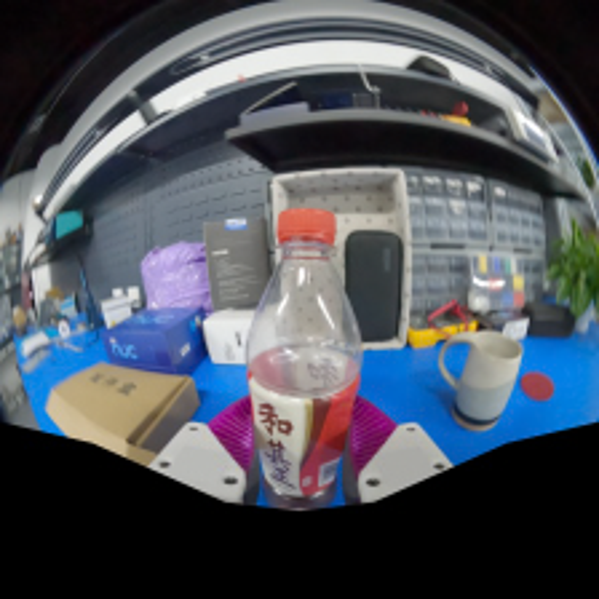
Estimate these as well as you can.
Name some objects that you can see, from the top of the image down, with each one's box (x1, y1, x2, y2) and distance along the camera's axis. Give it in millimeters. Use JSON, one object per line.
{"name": "white pegboard bin", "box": [267, 168, 412, 350], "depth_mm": 447}
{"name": "dark gray box", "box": [203, 217, 270, 310], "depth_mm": 477}
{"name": "black case", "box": [345, 230, 404, 342], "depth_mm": 403}
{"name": "purple plastic bag", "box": [142, 243, 214, 313], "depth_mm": 496}
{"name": "white box", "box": [102, 297, 131, 329], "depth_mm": 658}
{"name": "blue box", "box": [102, 308, 206, 374], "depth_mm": 354}
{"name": "white box", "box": [203, 310, 254, 364], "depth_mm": 425}
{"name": "yellow tool", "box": [406, 321, 479, 348], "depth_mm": 412}

